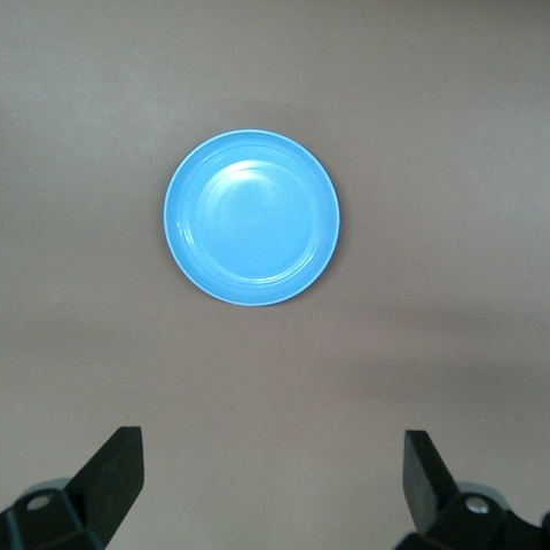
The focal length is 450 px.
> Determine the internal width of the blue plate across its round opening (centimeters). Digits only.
18.8
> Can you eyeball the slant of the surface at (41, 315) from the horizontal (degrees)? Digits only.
0
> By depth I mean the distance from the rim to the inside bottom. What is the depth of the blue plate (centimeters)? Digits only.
1.4
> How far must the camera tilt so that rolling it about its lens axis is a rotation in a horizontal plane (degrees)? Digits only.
11
